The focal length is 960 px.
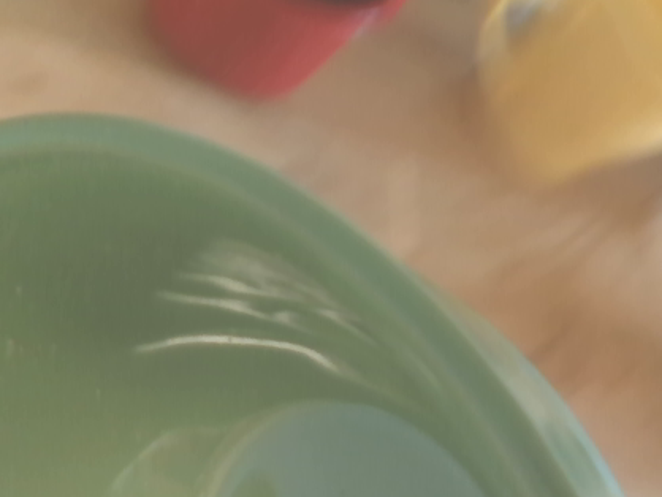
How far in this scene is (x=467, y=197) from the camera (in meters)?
0.41

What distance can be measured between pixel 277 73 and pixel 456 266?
10.8 cm

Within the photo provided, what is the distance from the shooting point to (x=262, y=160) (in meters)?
0.37

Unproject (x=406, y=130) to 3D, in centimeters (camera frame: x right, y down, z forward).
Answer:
(3.2, -5.0, 40.2)

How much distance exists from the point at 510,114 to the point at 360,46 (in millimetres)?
74

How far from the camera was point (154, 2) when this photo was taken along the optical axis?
355 millimetres

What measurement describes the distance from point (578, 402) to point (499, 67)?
5.88 inches

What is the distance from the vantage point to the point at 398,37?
1.367ft

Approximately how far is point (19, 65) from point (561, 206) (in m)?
0.23

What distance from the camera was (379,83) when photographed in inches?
15.90

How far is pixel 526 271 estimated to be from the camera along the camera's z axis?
407 mm

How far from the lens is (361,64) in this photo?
0.40m

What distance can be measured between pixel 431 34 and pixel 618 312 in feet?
0.49

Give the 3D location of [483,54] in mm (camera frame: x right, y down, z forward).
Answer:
(69, -87, 428)

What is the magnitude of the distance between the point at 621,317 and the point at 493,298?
0.07 metres

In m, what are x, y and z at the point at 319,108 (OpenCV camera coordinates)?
(-0.005, -0.056, 0.386)

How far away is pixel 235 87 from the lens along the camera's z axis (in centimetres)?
36.4

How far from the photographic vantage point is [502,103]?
424 mm
